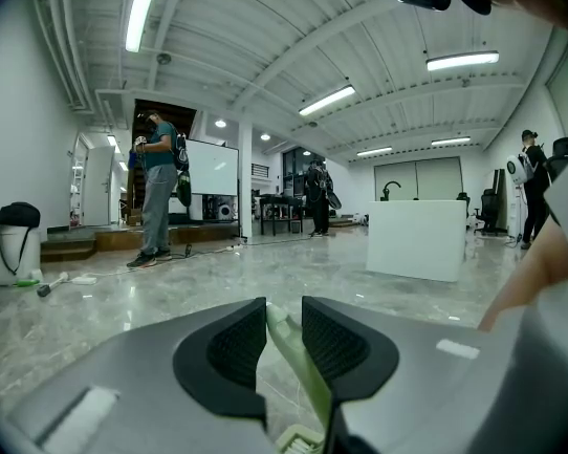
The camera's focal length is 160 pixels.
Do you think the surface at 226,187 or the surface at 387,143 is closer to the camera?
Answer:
Comparing the surface at 226,187 with the surface at 387,143, the nearer to the camera is the surface at 226,187.
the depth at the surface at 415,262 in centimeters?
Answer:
The image puts the surface at 415,262 at a depth of 92 cm.
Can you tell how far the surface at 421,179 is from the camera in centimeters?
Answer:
The z-distance from the camera to the surface at 421,179 is 451 cm.
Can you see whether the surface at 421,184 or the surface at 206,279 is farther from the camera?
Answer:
Out of the surface at 421,184 and the surface at 206,279, the one further from the camera is the surface at 421,184.
